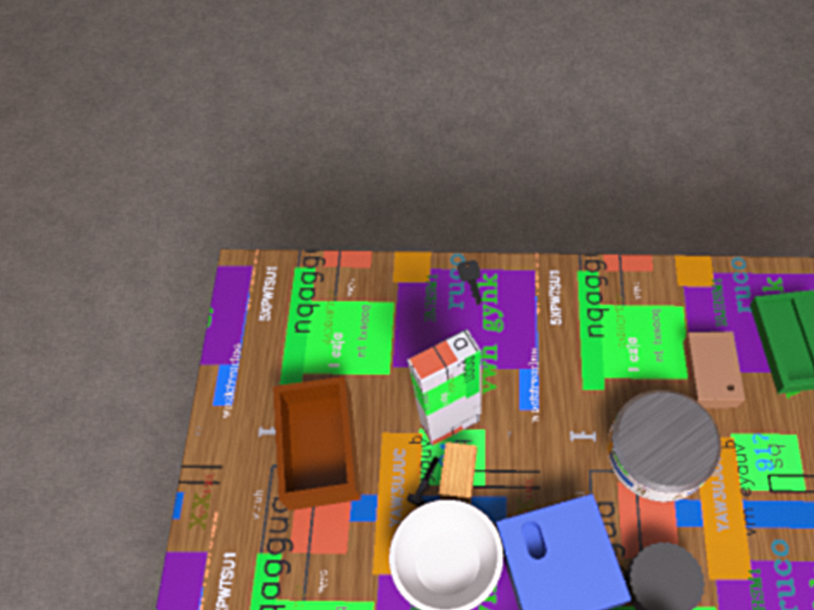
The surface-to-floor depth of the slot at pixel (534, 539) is 15 millimetres.
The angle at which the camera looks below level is 61°.
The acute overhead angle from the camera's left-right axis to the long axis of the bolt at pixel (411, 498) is 63°.
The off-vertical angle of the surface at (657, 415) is 90°.
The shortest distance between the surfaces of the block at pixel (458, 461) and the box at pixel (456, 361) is 10 millimetres.
